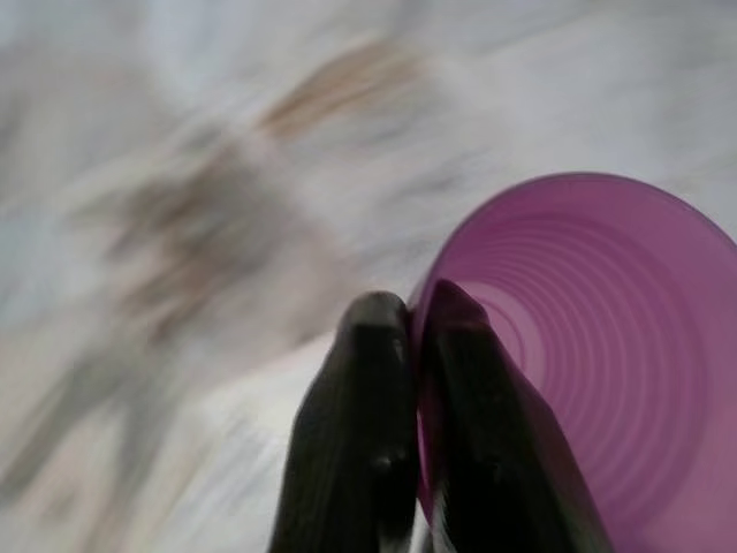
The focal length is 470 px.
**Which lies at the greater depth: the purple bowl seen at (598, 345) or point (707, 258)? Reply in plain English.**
Of the purple bowl seen at (598, 345) and point (707, 258), the camera is farther from the purple bowl seen at (598, 345).

